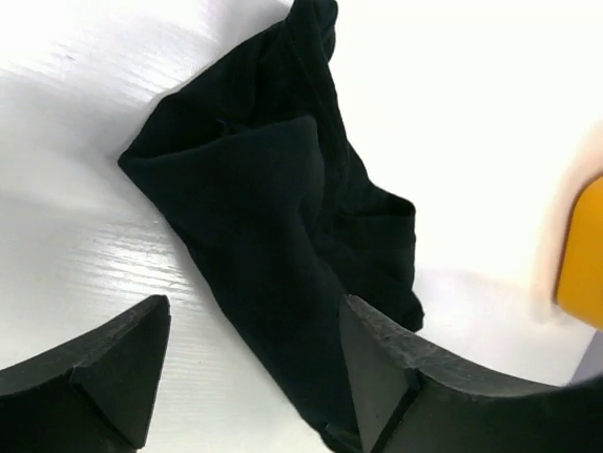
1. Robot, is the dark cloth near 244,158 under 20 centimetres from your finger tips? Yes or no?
Yes
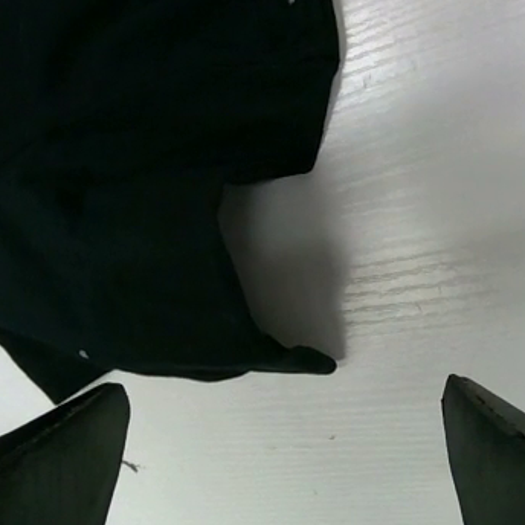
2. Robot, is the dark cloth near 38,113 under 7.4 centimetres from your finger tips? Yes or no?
No
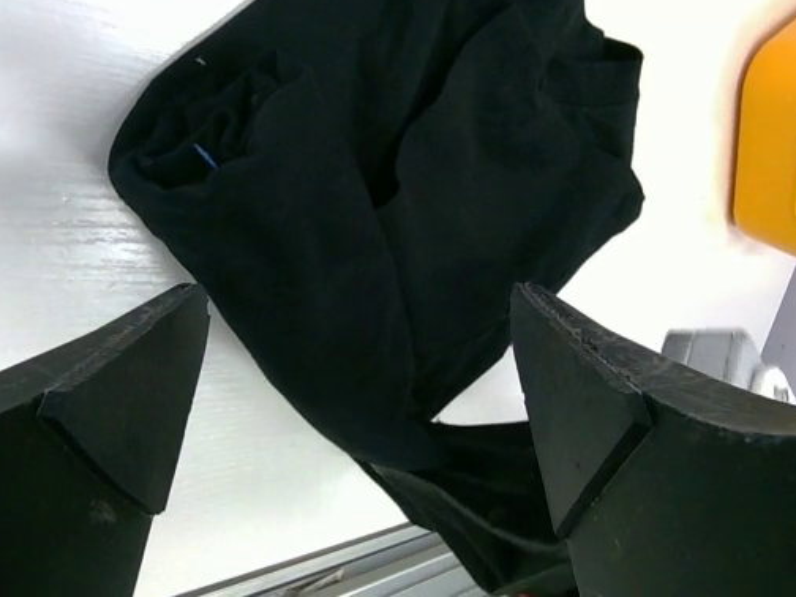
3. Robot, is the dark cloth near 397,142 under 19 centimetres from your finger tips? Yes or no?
Yes
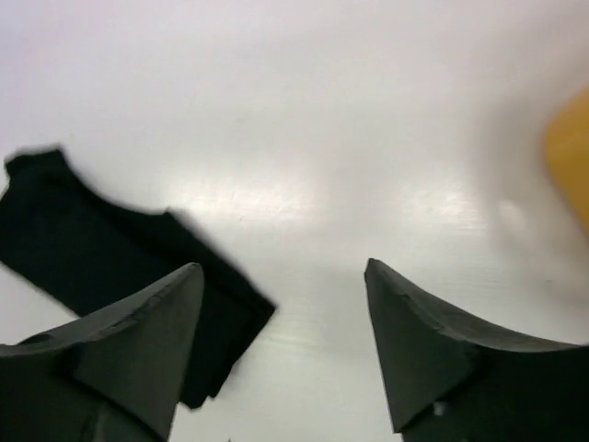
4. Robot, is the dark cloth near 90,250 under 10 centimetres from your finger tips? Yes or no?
No
